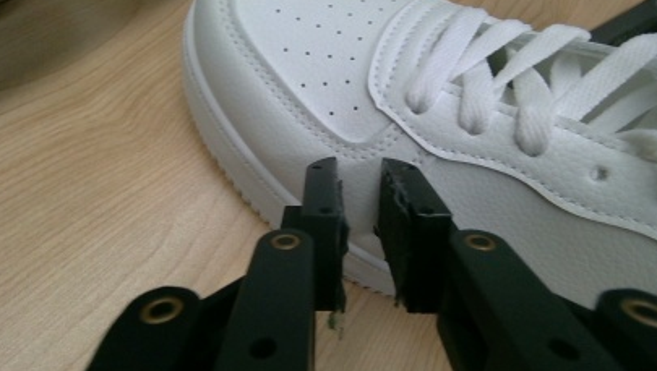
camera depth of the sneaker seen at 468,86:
100 millimeters
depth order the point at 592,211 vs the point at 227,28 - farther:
The point at 227,28
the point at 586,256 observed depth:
96 millimeters
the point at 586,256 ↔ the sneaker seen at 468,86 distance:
57 millimeters
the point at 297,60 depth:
111 millimeters
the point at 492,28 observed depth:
109 millimeters
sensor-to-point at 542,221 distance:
97 millimeters
